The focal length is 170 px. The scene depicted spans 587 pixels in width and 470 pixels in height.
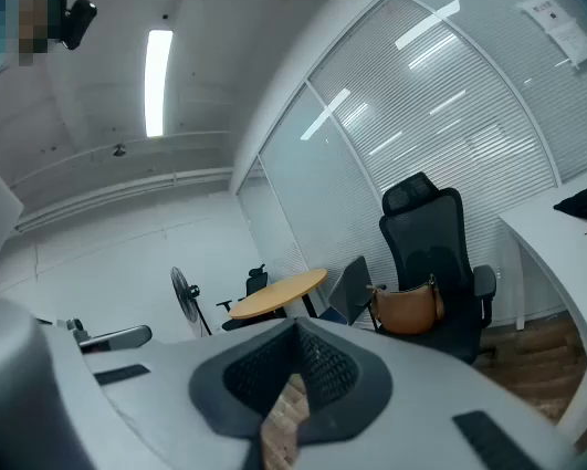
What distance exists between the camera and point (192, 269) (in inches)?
95.63

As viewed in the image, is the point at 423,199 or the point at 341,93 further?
the point at 341,93

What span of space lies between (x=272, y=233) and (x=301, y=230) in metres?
0.627

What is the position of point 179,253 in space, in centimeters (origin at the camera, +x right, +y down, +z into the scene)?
(-184.9, 30.5, 240.3)

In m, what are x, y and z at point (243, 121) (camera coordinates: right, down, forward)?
(-0.709, -1.621, 2.057)

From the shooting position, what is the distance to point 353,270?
1.042 metres

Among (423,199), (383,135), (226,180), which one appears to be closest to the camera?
(423,199)

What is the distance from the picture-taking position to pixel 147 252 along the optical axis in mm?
2191

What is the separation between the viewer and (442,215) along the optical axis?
0.711 metres

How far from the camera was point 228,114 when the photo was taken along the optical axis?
234.6cm

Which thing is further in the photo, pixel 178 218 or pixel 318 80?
pixel 178 218

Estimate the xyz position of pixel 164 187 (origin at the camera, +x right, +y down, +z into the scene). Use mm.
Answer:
(-2067, -761, 2231)

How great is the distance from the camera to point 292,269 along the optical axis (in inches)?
87.70

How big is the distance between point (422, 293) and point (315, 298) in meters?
1.545

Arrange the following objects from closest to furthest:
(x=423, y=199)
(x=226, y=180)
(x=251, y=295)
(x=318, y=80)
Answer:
(x=423, y=199), (x=318, y=80), (x=251, y=295), (x=226, y=180)

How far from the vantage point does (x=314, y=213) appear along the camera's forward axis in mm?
1641

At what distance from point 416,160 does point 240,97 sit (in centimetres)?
243.9

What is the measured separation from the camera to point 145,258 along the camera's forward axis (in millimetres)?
2156

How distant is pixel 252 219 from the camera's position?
8.935 feet

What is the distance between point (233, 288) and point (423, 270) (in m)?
2.587

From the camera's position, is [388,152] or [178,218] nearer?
[388,152]

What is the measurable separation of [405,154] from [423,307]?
89.6 centimetres

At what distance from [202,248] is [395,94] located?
302.1cm
